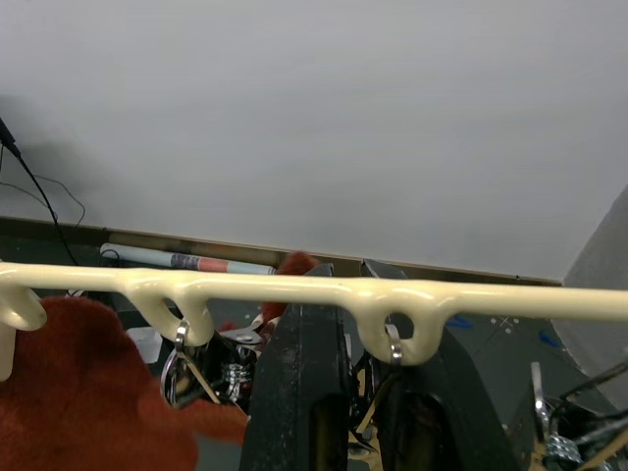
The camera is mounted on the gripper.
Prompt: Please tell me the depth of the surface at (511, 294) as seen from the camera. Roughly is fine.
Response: 6 cm

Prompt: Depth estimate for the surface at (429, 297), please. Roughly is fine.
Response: 6 cm

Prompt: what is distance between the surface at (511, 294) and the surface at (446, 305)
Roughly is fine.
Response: 1 cm

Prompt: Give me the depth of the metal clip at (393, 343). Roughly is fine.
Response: 7 cm

